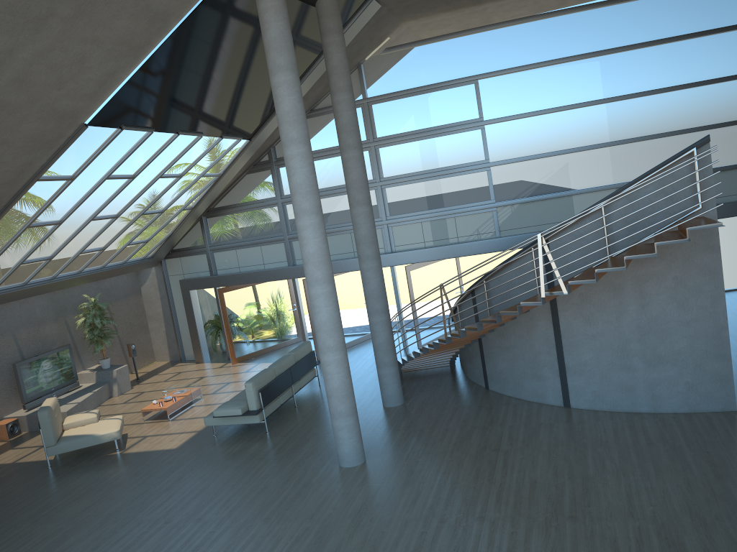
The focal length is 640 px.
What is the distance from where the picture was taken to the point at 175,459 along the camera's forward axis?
10116 mm

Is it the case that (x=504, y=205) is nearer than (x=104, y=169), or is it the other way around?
(x=104, y=169)

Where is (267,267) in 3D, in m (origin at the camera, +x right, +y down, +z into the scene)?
(-2.51, -0.21, 15.83)

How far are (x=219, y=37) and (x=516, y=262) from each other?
550cm

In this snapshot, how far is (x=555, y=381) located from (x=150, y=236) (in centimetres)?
1007

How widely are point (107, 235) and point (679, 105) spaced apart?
1211cm

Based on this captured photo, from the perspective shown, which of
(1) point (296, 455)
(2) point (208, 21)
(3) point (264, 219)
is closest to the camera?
(2) point (208, 21)

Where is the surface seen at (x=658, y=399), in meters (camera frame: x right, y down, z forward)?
(3.98, 1.70, 8.76)

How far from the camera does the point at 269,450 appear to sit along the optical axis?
32.3ft

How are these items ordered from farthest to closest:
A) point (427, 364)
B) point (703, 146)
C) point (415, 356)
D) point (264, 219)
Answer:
point (264, 219) → point (427, 364) → point (415, 356) → point (703, 146)

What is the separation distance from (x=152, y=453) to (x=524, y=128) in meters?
9.66

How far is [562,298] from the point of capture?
926 cm

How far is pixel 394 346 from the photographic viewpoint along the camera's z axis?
10887 millimetres

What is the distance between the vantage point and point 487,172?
45.3 ft

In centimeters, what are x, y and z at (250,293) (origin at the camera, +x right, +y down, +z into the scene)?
(-308, 46, 1662)

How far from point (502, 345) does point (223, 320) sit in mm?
8139

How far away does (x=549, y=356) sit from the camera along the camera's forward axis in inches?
378

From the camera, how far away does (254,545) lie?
7.04 m

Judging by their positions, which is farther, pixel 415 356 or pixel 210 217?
pixel 210 217

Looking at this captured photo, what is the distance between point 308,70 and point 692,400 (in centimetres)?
884

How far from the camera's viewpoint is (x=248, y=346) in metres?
16.5

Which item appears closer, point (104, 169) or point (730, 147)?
point (104, 169)

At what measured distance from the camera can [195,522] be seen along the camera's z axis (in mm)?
7843
